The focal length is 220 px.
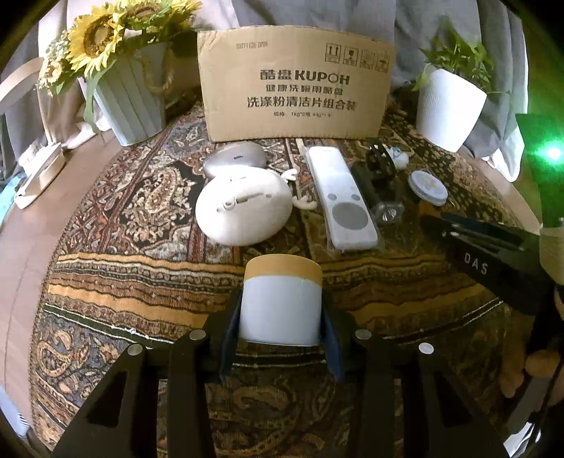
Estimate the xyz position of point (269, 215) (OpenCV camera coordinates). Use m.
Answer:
(-0.006, -0.015, 0.138)

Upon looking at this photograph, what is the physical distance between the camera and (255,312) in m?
0.086

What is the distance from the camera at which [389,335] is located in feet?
0.379

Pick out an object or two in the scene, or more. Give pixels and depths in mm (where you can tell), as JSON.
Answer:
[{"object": "white jar", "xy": [281, 306], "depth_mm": 85}, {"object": "white plant pot", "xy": [448, 105]}, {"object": "sunflower pot", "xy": [130, 102], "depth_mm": 220}, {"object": "cardboard box", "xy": [296, 85], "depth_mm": 200}, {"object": "grey oval case", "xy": [234, 160], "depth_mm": 184}, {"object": "patterned cloth", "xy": [141, 282], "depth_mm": 136}]

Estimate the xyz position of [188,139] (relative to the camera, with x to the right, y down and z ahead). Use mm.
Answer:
(-132, -144, 273)

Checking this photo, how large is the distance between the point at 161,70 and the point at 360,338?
0.397 metres

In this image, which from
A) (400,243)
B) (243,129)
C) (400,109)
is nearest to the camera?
(400,243)

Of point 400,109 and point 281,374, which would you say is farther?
point 400,109

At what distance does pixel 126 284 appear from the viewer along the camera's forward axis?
134 mm

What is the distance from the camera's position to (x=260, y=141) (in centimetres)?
25.9

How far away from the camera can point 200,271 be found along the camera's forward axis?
5.70 inches

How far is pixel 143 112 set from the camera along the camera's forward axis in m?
0.251

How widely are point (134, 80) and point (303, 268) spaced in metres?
0.341

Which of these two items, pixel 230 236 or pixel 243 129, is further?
pixel 243 129

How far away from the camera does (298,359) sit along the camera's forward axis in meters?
0.110

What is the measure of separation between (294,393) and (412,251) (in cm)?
14.1

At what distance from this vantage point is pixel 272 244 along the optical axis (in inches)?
6.27

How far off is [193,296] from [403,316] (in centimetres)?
14.3
